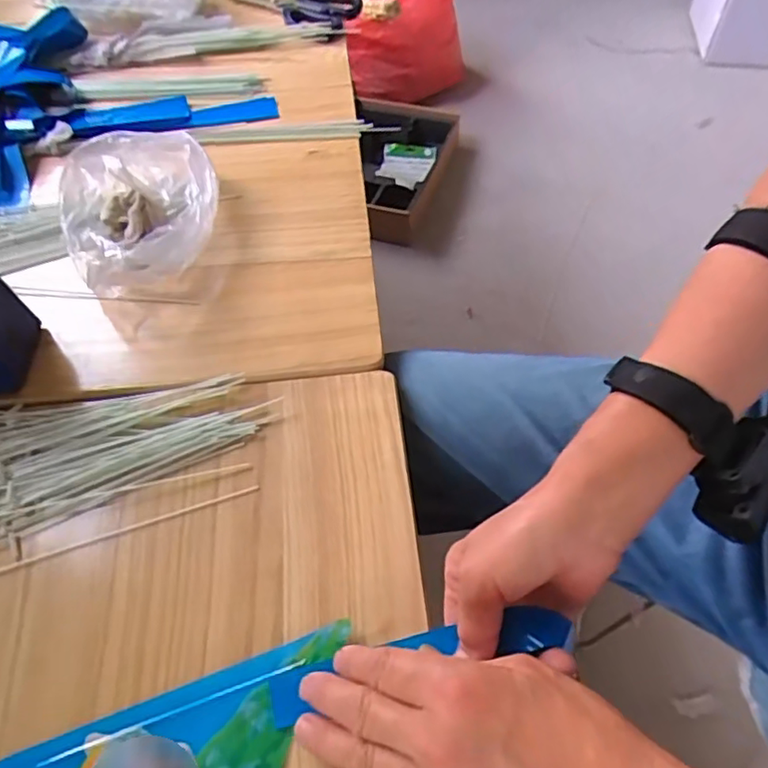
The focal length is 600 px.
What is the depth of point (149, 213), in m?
0.50
